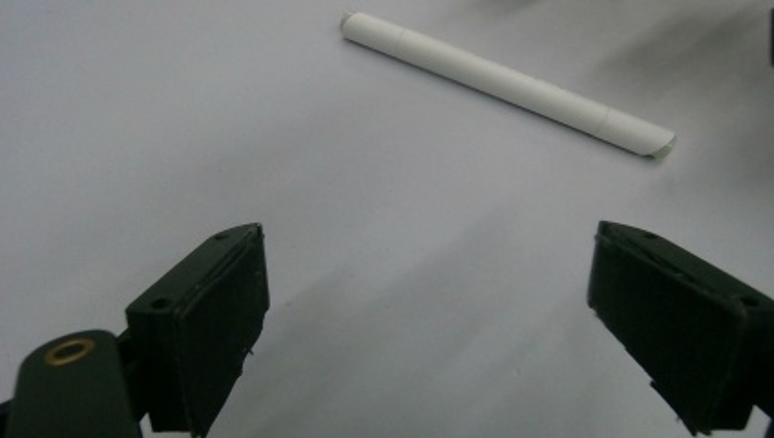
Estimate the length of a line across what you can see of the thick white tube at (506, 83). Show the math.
Physical size ~ 1.2 cm
Edge pixels: (501, 98), (512, 71)
Apparent size = sqrt((512 - 501)**2 + (98 - 71)**2) = 29 px
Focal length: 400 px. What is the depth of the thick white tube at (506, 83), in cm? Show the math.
Depth = focal length * physical size / apparent size = 400 * 1.2 / 29 = 16.6 cm
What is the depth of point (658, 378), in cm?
7.3
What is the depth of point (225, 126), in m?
0.15
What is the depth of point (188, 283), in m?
0.07
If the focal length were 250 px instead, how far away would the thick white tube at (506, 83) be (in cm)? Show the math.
Depth = focal length * physical size / apparent size = 250 * 1.2 / 29 = 10.3 cm
